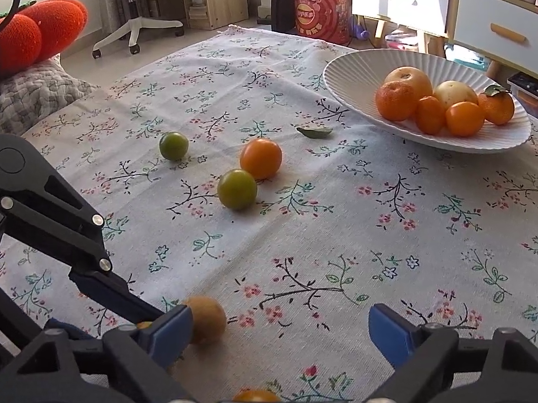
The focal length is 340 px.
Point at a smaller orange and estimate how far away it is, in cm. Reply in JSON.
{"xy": [261, 157], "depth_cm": 25.8}
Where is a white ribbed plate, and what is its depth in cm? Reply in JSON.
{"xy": [352, 77], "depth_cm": 31.9}
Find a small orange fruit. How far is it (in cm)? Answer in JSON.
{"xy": [464, 118], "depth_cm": 25.1}
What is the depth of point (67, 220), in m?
0.16
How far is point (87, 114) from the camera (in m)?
0.38
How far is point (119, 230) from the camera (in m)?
0.24
